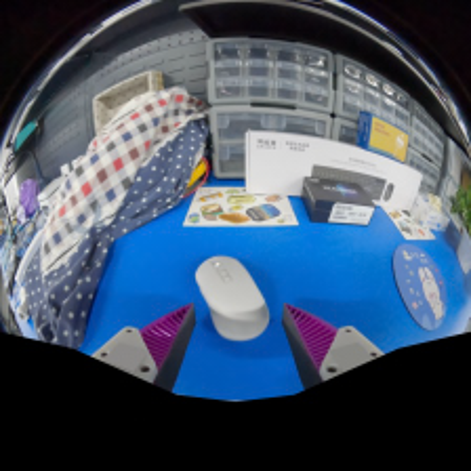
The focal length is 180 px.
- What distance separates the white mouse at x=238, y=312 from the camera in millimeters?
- 178 millimetres.
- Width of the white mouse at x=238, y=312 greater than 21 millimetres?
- Yes.
